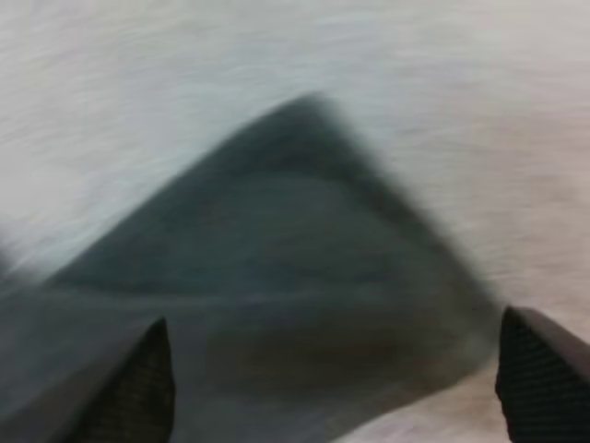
**Guess how far the spot at (x=101, y=259) is from the lens. A rough figure will do. Use a full sentence.**
The camera's distance to the spot at (x=101, y=259) comes out to 10 in.

**Camera-to-spot at (x=227, y=305) range? A rough figure will do. Use a full sentence.**
Measured from the camera, the spot at (x=227, y=305) is 10 in away.

**How far does the camera sit from the spot at (x=135, y=315)? A rough figure will do. Use a full sentence.**
The spot at (x=135, y=315) has a depth from the camera of 10 in.

